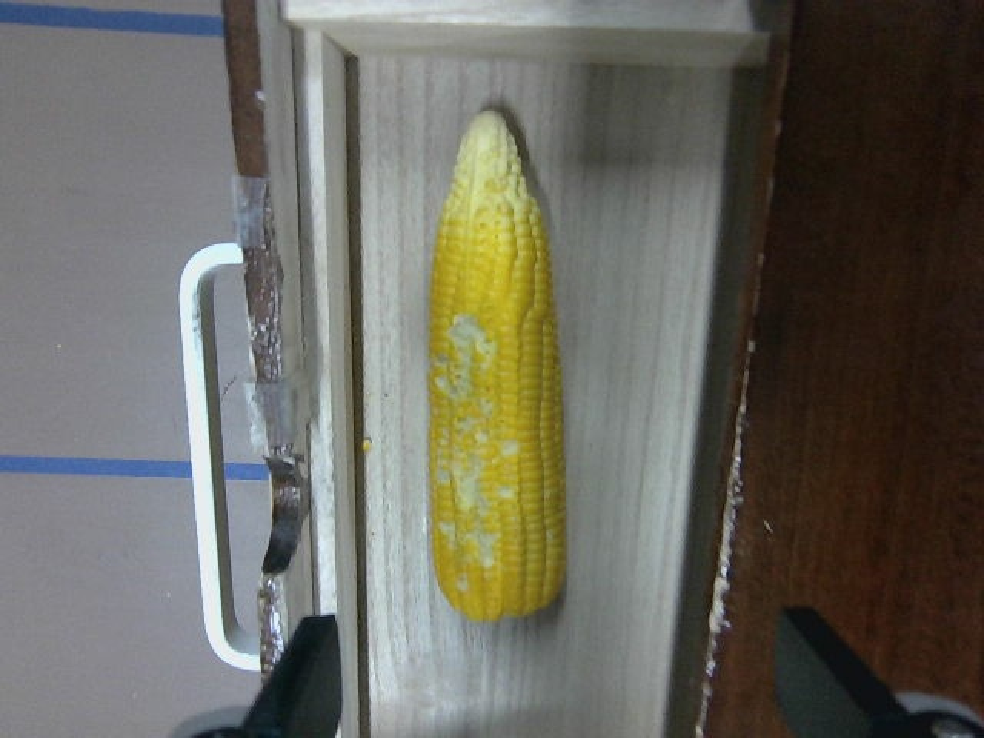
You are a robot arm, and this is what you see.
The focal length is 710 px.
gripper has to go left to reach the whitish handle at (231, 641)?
Yes.
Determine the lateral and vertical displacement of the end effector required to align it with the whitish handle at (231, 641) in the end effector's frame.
Left: 11.8 cm and down: 6.2 cm.
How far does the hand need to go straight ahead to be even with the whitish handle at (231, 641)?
11.3 cm.
